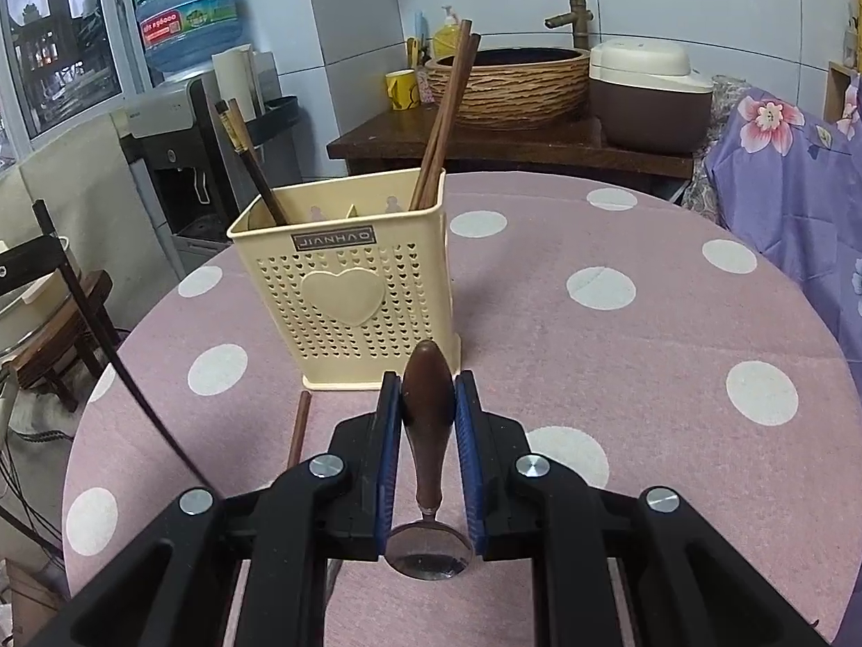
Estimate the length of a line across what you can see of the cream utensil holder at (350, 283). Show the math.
Physical size ~ 16.7 cm
Edges: (332, 179), (361, 389)
Size in the image = sqrt((361 - 332)**2 + (389 - 179)**2) = 212 px
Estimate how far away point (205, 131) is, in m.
0.81
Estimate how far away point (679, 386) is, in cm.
28.4
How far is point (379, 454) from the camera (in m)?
0.08
